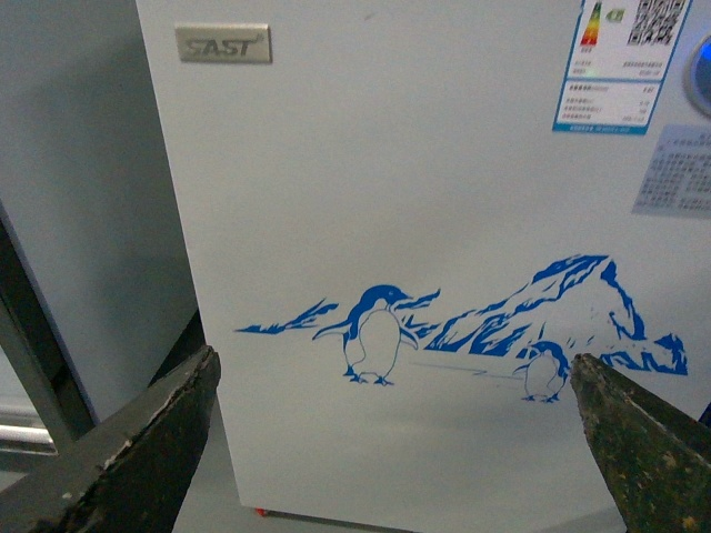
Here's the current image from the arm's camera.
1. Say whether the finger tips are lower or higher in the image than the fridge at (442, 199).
In the image, the finger tips appear lower than the fridge at (442, 199).
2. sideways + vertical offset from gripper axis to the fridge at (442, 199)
It's 2.4in to the right and 2.3in down in the gripper's frame.
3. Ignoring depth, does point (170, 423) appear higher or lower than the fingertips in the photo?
Point (170, 423) is lower in the photo.
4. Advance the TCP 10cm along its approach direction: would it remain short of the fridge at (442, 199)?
Yep.
